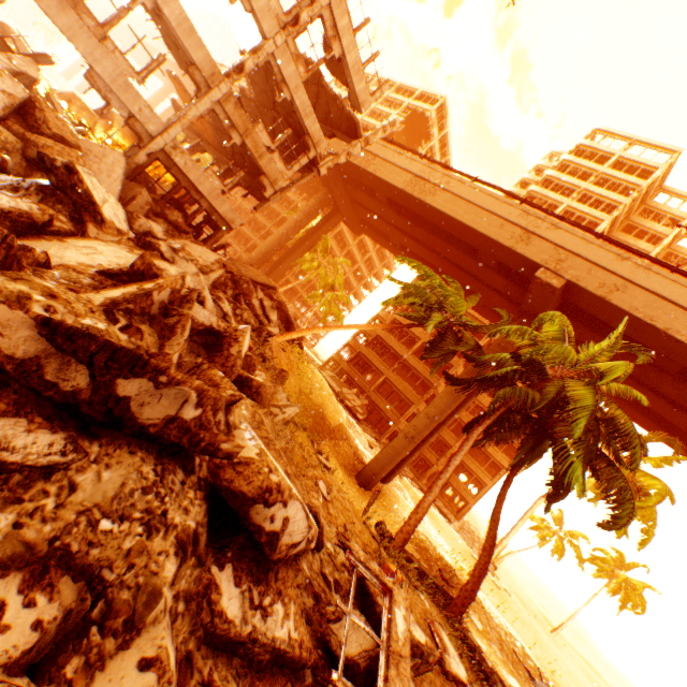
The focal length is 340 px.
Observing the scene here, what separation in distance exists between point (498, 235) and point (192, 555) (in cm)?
2462

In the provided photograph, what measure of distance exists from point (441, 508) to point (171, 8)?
40.0m

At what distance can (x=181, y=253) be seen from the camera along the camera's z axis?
22.4 feet

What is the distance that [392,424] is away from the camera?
123 ft

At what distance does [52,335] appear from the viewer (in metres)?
2.67

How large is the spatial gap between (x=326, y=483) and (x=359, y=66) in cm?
1881

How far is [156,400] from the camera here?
9.73ft

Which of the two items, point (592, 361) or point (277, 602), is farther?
point (592, 361)

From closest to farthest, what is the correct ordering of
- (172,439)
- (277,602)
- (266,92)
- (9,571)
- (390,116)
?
(9,571) → (172,439) → (277,602) → (266,92) → (390,116)

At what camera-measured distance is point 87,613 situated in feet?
8.02

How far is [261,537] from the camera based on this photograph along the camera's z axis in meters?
3.55

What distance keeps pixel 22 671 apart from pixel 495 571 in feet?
134

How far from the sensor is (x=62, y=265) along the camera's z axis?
4801 mm

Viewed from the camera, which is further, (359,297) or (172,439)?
(359,297)

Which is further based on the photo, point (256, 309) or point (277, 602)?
point (256, 309)

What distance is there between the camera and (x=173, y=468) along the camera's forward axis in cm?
310

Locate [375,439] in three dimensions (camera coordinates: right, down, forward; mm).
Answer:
(3310, 10043, 35906)

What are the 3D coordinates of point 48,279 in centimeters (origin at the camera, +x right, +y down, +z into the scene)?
(-361, -78, 421)

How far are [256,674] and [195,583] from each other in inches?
52.7

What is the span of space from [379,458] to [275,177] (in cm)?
1811

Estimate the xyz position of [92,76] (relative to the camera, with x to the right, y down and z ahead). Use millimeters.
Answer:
(-8397, -8937, 11508)

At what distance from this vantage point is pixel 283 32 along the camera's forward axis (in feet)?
45.7

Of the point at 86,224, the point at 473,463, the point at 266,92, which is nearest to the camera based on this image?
the point at 86,224
